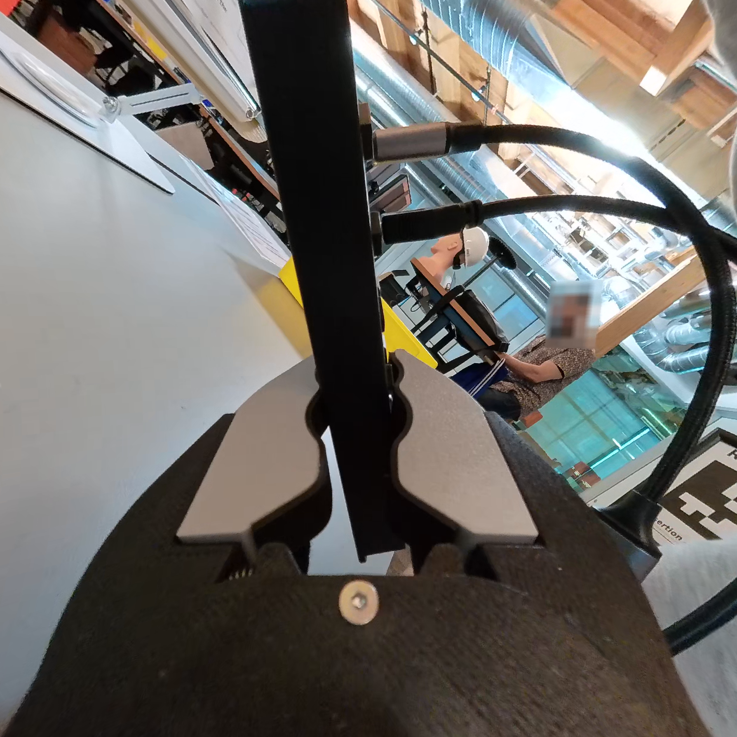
Find the distance between the surface at x=106, y=200 and the camera.
Options: 65.4 cm | 28.4 cm | 43.1 cm | 18.7 cm
Answer: 28.4 cm
How far would I have to move to get from the surface at x=15, y=416 to the surface at x=692, y=379 in a straight line?
Options: 510.2 cm | 358.8 cm | 177.5 cm | 252.4 cm
Answer: 510.2 cm
I need to know: is the surface at x=502, y=436 over 4 cm from the camera?
Options: Yes | No
Answer: Yes
is the surface at x=355, y=285 behind the surface at x=571, y=689 depth-wise
Options: No | Yes
Answer: Yes
